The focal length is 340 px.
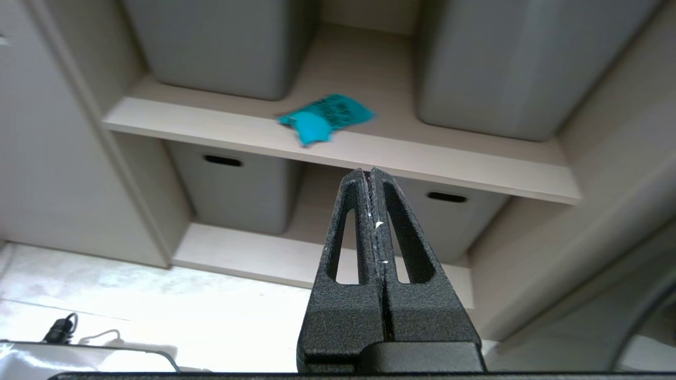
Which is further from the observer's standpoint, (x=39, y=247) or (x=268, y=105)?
(x=39, y=247)

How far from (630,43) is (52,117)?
79.0 cm

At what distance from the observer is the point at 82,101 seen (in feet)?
1.51

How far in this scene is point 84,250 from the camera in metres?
0.76

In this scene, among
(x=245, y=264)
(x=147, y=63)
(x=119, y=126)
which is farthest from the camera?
(x=245, y=264)

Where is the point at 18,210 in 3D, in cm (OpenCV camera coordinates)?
(-62.4, 4.4, 65.9)

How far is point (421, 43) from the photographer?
1.972 ft

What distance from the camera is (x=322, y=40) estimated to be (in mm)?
718

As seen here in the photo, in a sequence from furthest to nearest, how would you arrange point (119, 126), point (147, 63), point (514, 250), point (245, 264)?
1. point (245, 264)
2. point (514, 250)
3. point (147, 63)
4. point (119, 126)

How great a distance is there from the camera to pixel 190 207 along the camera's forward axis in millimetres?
839

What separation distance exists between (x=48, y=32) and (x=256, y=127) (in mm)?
261

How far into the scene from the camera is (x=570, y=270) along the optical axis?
1.800ft

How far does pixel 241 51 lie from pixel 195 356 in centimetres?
59.8

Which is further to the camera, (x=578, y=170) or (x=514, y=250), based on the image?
(x=514, y=250)

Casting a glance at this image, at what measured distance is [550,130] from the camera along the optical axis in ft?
1.80

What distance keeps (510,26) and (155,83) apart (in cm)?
53.5

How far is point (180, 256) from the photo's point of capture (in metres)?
0.79

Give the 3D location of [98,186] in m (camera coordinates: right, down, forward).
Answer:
(-0.414, -0.002, 0.583)

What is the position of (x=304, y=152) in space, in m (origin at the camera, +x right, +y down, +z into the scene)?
(-0.051, -0.052, 0.502)

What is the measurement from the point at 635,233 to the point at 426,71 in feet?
1.20

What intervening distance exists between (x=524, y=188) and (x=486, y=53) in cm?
20.2

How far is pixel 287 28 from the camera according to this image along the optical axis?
0.48m
